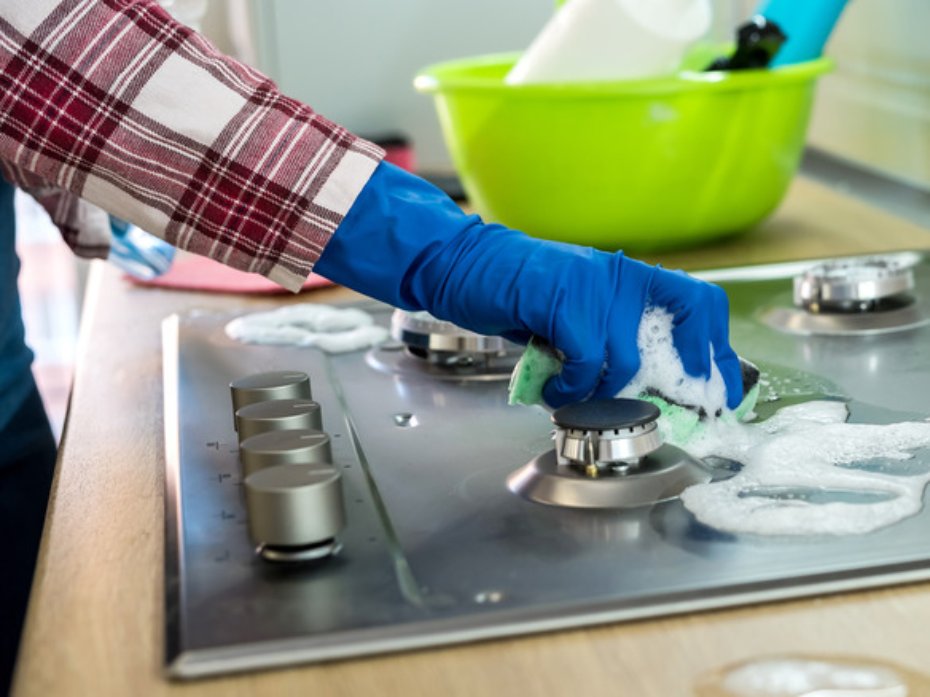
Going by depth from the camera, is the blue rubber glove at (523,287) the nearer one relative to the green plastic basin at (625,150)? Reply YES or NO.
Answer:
YES
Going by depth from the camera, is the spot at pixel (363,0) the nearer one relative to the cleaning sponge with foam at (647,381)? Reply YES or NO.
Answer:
NO
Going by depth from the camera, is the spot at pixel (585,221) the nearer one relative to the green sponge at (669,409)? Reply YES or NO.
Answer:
NO
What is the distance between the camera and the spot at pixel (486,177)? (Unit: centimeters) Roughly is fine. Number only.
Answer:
142
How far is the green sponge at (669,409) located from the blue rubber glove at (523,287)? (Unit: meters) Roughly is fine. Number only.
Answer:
0.10
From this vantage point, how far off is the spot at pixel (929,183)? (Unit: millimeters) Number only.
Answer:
1574
